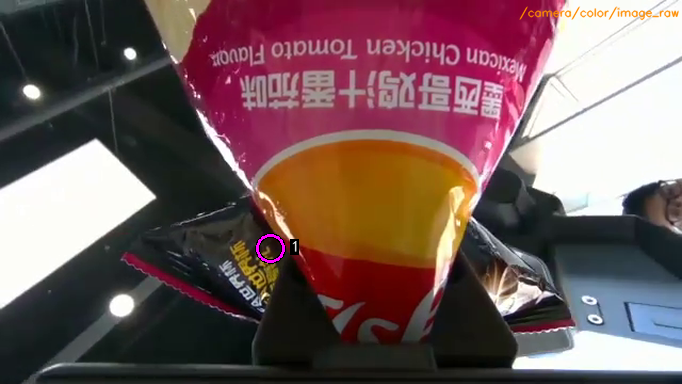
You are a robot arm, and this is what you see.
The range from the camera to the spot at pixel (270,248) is 107 millimeters.
